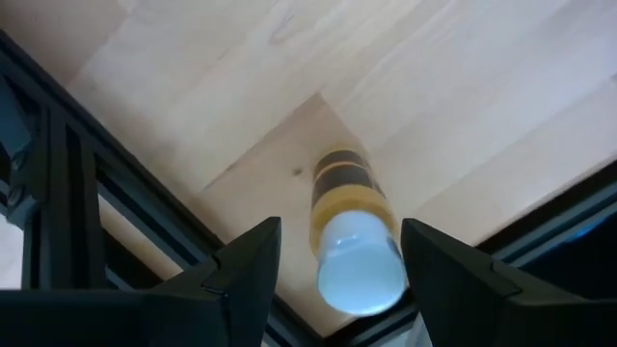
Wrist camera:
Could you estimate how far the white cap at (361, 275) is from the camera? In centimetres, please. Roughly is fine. 9cm
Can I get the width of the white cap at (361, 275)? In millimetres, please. 25mm
